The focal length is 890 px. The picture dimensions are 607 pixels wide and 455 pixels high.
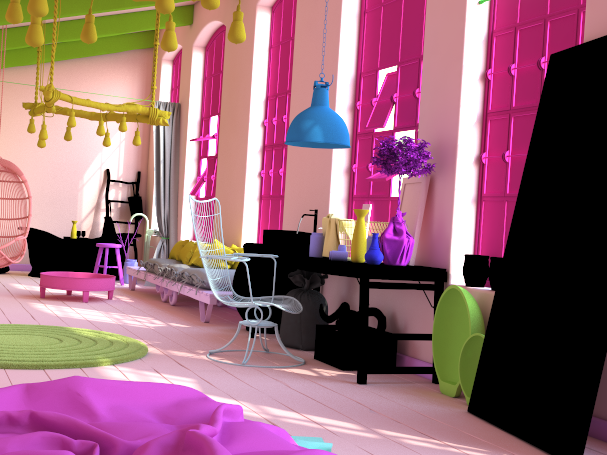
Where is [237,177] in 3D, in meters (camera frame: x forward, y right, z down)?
(10.63, -0.80, -0.60)

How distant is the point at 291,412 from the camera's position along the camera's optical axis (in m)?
5.04

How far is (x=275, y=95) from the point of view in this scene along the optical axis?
10226 mm

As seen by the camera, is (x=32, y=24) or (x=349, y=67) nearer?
(x=32, y=24)

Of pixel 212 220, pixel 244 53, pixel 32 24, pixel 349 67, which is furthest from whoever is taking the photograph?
pixel 212 220

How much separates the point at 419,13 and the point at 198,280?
3590 millimetres

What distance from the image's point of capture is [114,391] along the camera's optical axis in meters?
3.06

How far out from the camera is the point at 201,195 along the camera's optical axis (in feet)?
42.2

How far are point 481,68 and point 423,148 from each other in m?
0.72

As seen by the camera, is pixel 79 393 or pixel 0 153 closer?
pixel 79 393

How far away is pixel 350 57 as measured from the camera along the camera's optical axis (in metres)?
8.31

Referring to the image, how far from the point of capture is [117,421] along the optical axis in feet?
9.69

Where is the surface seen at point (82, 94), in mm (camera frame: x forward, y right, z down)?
(14328, -3620, -2180)

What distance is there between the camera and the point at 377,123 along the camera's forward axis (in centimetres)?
777

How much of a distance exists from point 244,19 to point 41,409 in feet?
27.6

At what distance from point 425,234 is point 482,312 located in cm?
91

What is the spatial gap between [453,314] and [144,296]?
5975 mm

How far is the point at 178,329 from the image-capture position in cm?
826

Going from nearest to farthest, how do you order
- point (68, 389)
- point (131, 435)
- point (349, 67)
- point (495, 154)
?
point (131, 435), point (68, 389), point (495, 154), point (349, 67)

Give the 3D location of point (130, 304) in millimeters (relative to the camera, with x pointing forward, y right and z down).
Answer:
(10134, -1997, 889)

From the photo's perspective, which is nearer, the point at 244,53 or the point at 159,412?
the point at 159,412

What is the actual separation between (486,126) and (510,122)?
0.93 ft

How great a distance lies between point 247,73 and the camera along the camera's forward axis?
10.5 m
